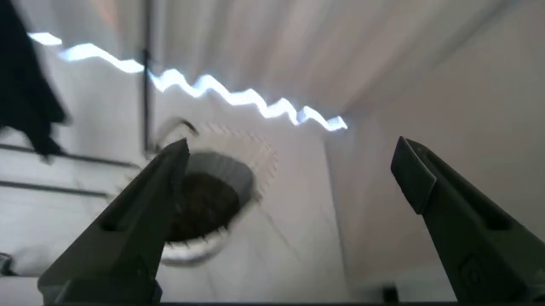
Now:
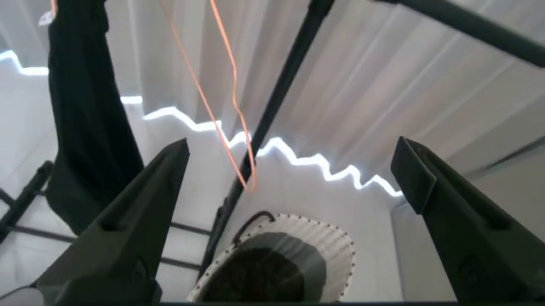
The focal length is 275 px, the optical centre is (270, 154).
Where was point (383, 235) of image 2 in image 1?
[318, 163]
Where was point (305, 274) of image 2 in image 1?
[239, 192]
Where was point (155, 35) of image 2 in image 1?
out of view
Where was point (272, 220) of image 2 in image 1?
[196, 134]
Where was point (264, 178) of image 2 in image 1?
[200, 115]
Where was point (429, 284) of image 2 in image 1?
[356, 197]
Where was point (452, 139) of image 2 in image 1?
[371, 65]
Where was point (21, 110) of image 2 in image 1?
out of view
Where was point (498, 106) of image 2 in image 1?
[405, 27]
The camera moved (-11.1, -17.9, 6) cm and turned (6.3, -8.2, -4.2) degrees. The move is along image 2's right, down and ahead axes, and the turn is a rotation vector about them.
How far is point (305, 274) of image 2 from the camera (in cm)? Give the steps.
In image 1: (239, 192)
Lens distortion: small
With the camera's turn undone = (239, 192) rotated by (-6.3, 8.2, 4.2) degrees = (274, 222)
Shift in y = 222 − 274 = -52 px
Pixels from centre = 222 − 154 = 68 px
Depth = (focal length × move down − pixels from centre × move ahead) / shift = (275 × (-17.9) − 68 × 6) / (-52) = (-4922.5 − 408) / (-52) = -5330.5 / (-52) = 102.5 cm
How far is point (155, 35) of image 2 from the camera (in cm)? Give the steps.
In image 1: out of view, so can't triangulate
Depth by eye ≈ 105.4 cm
